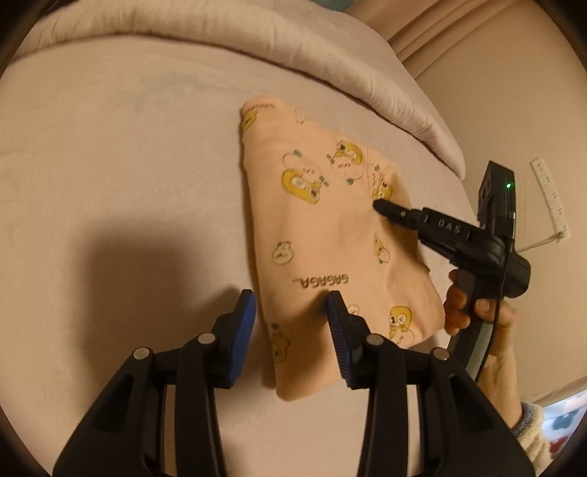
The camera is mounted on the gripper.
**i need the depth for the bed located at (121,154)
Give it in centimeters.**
11.4

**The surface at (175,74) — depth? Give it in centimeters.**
15.8

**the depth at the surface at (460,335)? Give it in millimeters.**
156

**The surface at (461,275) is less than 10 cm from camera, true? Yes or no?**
no

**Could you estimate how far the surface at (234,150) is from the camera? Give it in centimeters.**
16.3

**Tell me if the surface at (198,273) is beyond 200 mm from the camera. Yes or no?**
no

